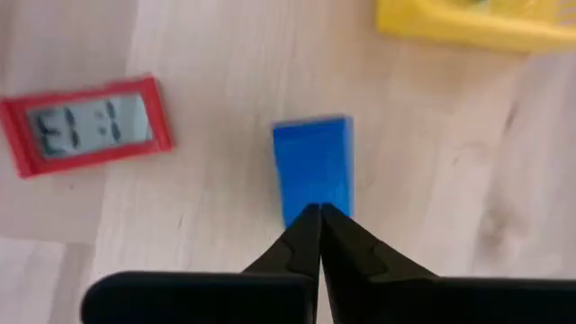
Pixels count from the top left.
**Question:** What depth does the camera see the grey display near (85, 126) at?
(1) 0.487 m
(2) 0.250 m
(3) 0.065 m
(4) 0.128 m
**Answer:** (4)

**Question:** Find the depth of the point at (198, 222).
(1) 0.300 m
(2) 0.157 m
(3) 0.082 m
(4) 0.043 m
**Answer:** (2)

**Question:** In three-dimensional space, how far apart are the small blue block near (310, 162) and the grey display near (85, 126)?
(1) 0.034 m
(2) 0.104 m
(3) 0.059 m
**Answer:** (2)

